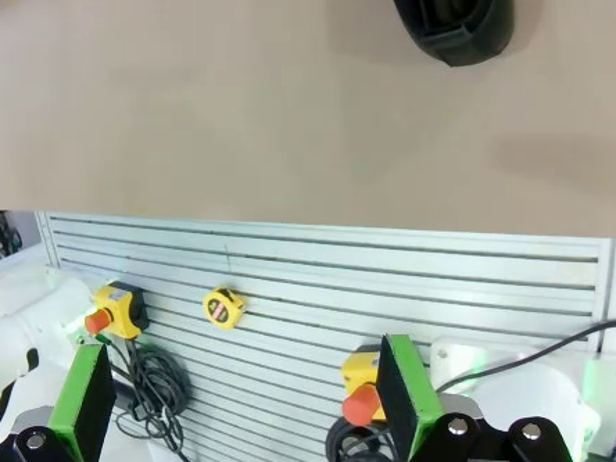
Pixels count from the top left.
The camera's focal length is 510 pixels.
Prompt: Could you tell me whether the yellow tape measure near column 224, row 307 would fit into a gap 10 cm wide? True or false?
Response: True.

